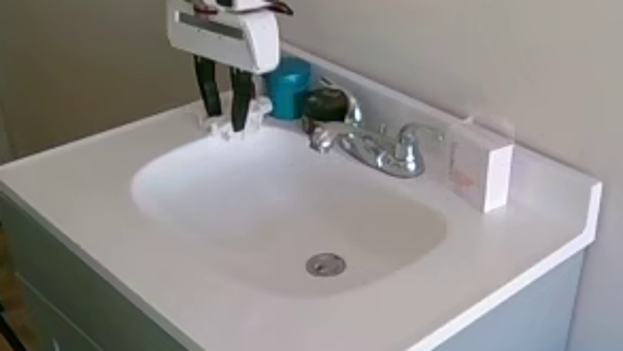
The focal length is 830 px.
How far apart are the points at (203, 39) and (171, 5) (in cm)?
7.4
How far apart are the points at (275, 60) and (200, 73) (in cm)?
14.5
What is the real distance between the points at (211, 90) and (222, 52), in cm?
8.9
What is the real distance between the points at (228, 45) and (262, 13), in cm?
6.7
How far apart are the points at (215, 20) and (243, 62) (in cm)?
7.1
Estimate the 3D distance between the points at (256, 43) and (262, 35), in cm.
1.5
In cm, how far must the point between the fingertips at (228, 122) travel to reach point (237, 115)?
4.4
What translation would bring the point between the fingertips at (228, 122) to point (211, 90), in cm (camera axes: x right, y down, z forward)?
-2.3, -4.4, -0.5
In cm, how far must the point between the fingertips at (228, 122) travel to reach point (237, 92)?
7.0
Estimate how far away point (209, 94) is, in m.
1.17
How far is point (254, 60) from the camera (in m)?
1.05
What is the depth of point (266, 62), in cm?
106.3
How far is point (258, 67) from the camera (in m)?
1.06
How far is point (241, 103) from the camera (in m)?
1.13
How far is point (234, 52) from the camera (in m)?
1.08
